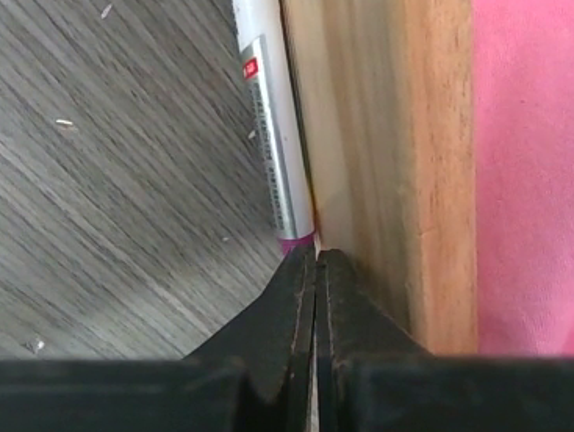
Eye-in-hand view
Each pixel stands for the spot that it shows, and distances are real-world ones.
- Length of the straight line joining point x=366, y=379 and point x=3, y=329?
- 129 mm
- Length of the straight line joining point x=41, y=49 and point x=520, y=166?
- 106 mm
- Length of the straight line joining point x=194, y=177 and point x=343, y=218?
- 37 mm
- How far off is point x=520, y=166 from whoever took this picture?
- 139 mm
